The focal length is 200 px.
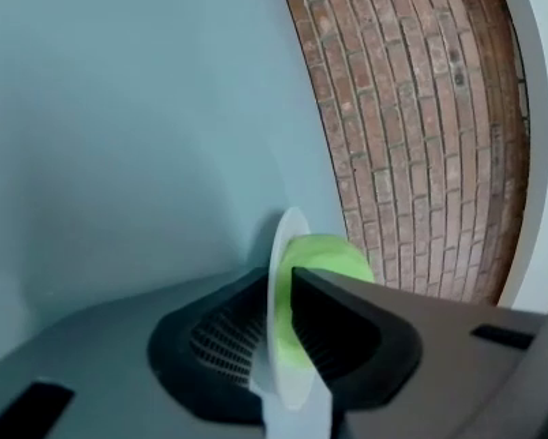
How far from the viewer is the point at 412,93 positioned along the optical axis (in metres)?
0.414

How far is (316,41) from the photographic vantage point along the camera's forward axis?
412 millimetres

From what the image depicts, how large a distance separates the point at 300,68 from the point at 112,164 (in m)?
0.466

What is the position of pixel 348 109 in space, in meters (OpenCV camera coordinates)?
(0.207, -0.296, 0.489)

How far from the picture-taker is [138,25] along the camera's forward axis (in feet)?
0.188

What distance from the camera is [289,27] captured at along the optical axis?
0.345 m

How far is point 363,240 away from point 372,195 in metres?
0.172

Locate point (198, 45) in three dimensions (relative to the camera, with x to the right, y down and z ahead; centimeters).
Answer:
(-4.9, -10.4, 9.3)

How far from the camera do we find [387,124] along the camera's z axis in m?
0.479

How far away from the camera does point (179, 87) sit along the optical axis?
0.084 meters

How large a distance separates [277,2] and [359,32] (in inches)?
9.48

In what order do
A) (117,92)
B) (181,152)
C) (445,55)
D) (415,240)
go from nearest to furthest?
(117,92)
(181,152)
(445,55)
(415,240)

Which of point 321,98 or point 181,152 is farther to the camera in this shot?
point 321,98

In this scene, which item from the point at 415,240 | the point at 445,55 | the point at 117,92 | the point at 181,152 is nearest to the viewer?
the point at 117,92

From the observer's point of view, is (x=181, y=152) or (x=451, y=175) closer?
(x=181, y=152)

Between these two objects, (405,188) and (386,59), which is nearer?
(386,59)

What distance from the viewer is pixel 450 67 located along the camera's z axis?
1.119 ft

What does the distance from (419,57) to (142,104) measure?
0.642 metres

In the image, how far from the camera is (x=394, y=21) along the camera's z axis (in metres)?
0.325

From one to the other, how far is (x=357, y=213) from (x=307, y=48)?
1.725ft

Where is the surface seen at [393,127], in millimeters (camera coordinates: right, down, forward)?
(334, -243, 478)

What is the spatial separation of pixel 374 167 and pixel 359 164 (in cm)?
4.6

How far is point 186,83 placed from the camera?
0.088 meters
